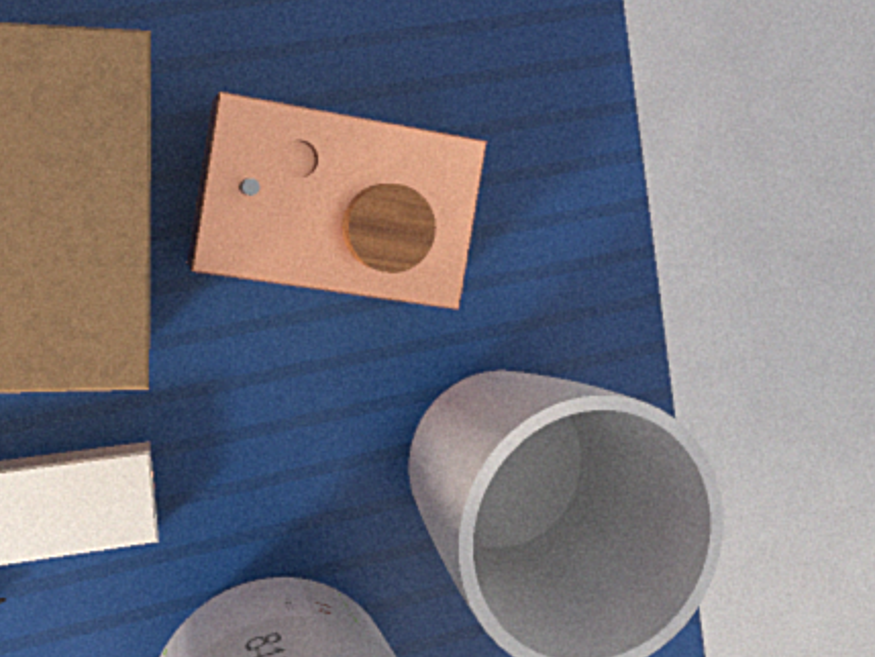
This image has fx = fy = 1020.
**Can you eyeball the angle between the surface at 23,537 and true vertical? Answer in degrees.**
90 degrees.

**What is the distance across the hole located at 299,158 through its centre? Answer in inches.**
0.4 inches.

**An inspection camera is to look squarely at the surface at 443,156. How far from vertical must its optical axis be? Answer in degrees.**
0 degrees.

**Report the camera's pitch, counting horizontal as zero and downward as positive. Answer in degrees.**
72 degrees.

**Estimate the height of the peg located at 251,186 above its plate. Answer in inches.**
0.5 inches.

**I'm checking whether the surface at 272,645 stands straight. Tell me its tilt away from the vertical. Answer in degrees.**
1 degree.

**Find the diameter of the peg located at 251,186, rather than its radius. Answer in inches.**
0.2 inches.

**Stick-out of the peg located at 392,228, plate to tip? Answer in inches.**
0.4 inches.

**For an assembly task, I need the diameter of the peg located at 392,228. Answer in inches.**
1.0 inches.

